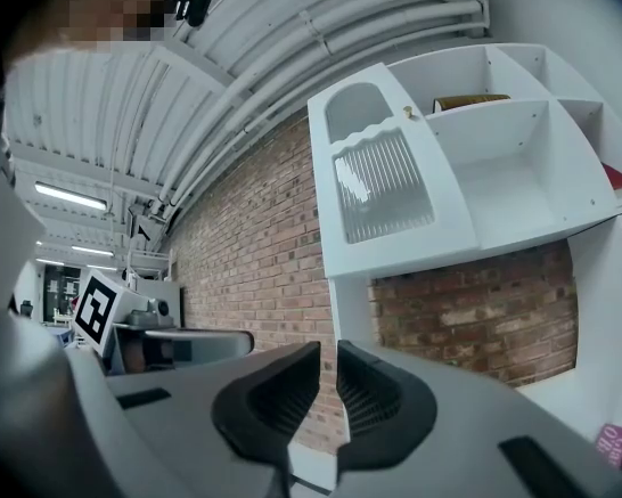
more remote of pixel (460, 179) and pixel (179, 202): pixel (179, 202)
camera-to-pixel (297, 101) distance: 1.09 m
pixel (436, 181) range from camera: 0.26 m
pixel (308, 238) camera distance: 0.83 m
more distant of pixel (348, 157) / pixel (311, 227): pixel (311, 227)
